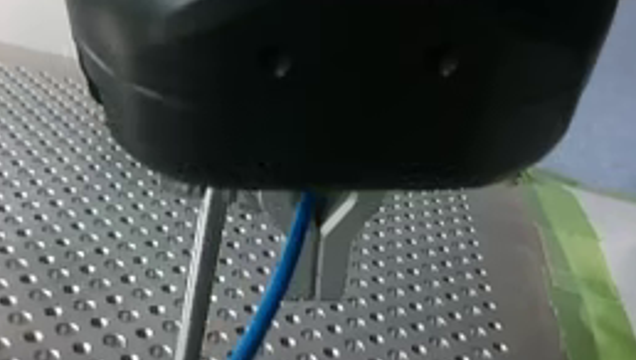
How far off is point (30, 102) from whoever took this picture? 21.3 inches
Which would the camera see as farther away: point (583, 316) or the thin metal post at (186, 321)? point (583, 316)
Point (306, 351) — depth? 12.7 inches
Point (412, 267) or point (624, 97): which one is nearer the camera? point (412, 267)
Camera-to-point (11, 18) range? 44.0 inches
